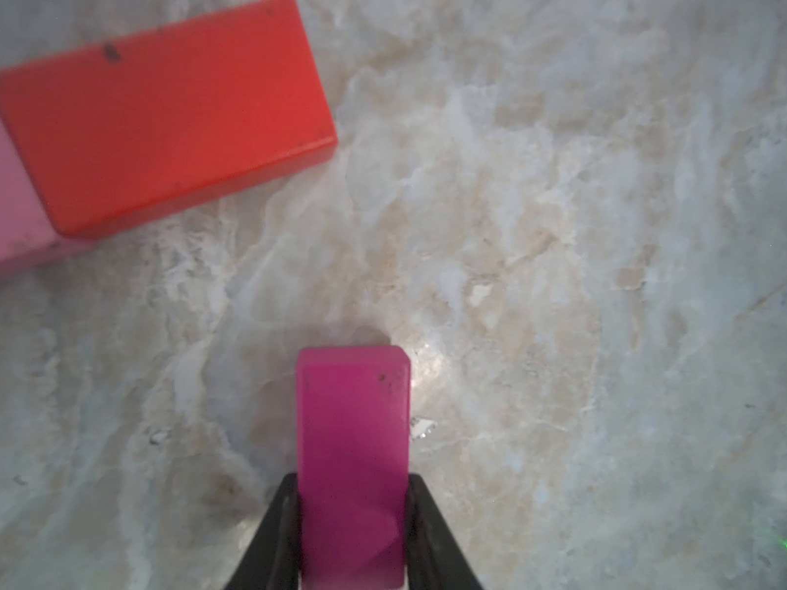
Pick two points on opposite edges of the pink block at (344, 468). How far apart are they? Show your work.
Physical size: about 2.8 cm
Edges: (298, 468), (408, 468)
Apparent size = 408 - 298 = 110 px
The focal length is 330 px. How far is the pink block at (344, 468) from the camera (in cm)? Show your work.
Distance = focal length * physical size / apparent size = 330 * 2.8 / 110 = 8.4 cm
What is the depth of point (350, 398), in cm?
8.4
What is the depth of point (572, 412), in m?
0.117
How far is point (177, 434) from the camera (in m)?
0.091
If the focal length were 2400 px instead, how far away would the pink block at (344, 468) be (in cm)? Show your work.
Distance = focal length * physical size / apparent size = 2400 * 2.8 / 110 = 61.1 cm
